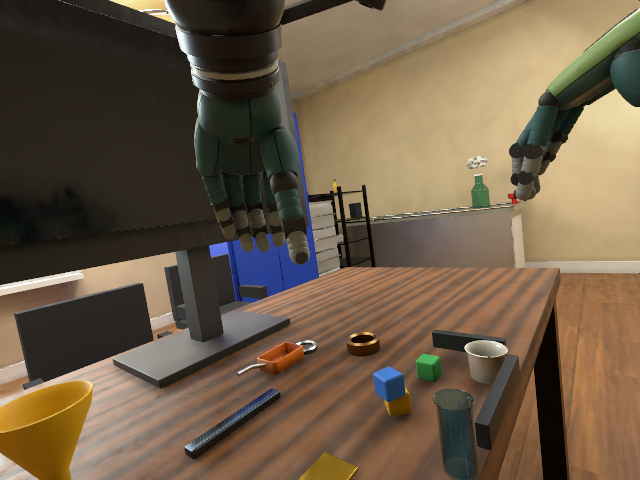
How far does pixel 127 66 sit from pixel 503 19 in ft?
14.450

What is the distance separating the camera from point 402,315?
86.7cm

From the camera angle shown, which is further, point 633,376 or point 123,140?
point 633,376

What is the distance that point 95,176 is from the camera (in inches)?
24.67

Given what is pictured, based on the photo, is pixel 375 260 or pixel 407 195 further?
pixel 407 195

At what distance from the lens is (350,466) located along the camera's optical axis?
0.383 meters

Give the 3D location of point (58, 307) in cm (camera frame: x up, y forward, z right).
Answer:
(-27.2, 135.4, -105.4)

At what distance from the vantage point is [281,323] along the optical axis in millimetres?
889

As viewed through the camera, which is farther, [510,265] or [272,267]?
[510,265]

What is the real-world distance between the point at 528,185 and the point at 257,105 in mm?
270

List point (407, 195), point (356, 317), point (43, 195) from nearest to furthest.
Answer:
1. point (43, 195)
2. point (356, 317)
3. point (407, 195)

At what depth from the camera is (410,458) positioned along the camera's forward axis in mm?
388

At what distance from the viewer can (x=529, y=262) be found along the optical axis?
388.5 centimetres

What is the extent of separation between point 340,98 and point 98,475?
17.669 ft

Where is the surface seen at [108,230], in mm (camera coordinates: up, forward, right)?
(18, 639, -402)

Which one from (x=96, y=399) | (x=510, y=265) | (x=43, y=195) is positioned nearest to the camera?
(x=43, y=195)

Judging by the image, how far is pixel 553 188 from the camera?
144.36 inches

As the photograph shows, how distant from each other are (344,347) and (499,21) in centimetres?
447.1

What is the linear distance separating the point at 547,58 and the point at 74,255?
4503 millimetres

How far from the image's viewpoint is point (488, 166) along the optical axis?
4034 mm

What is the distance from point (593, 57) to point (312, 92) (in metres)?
5.594

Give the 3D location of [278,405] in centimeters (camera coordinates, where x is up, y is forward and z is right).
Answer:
(-26.3, 53.4, -6.6)

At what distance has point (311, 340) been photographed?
2.573ft
